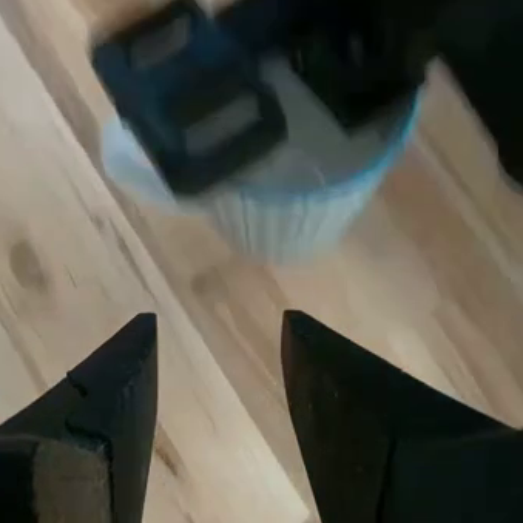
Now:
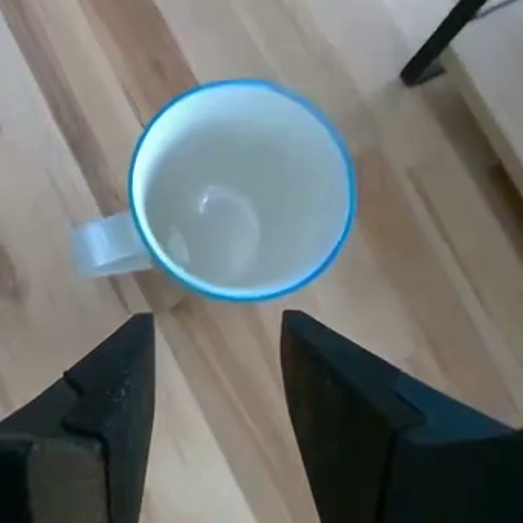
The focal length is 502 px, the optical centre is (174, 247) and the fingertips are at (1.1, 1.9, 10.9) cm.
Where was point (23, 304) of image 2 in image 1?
[50, 293]
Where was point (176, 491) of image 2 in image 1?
[207, 456]
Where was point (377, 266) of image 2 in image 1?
[393, 222]
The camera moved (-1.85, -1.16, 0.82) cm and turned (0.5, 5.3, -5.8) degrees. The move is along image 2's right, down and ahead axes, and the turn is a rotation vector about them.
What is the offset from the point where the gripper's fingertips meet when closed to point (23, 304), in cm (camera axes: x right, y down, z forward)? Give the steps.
In image 1: (50, 293)
Lens distortion: small
Without the rotation = (50, 293) rotated by (-0.5, -5.3, 5.8) degrees = (-5, 283)
Parallax in x = -5 - 23 = -28 px
Pixels from centre = -5 - 174 = -179 px
Depth = (focal length * move right - pixels from centre * move ahead) / parallax = (502 * (-1.85) - (-179) * 0.82) / (-28) = (-928.7 - (-146.78)) / (-28) = -781.92 / (-28) = 27.9 cm
Right of the camera = (x - centre x) * depth / focal length = (23 - 174) * 27.9 / 502 = -8.4 cm
Down from the camera = (y - centre y) * depth / focal length = (304 - 247) * 27.9 / 502 = 3.2 cm
Offset = (right, down, depth) - fingertips = (-8.4, 3.2, 27.9) - (1.1, 1.9, 10.9) = (-9.5, 1.3, 17.0) cm
Between the fingers? no
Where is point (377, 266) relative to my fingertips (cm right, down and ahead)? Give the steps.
In image 1: (393, 222)
Lens distortion: small
Without the rotation = (393, 222) rotated by (-0.5, -5.3, 5.8) degrees = (341, 246)
Parallax in x = 341 - 377 = -36 px
Pixels from centre = 341 - 174 = 167 px
Depth = (focal length * move right - pixels from centre * move ahead) / parallax = (502 * (-1.85) - 167 * 0.82) / (-36) = (-928.7 - 136.94) / (-36) = -1065.64 / (-36) = 29.6 cm
Right of the camera = (x - centre x) * depth / focal length = (377 - 174) * 29.6 / 502 = 12.0 cm
Down from the camera = (y - centre y) * depth / focal length = (266 - 247) * 29.6 / 502 = 1.1 cm
Offset = (right, down, depth) - fingertips = (12.0, 1.1, 29.6) - (1.1, 1.9, 10.9) = (10.9, -0.8, 18.7) cm
Between the fingers? no
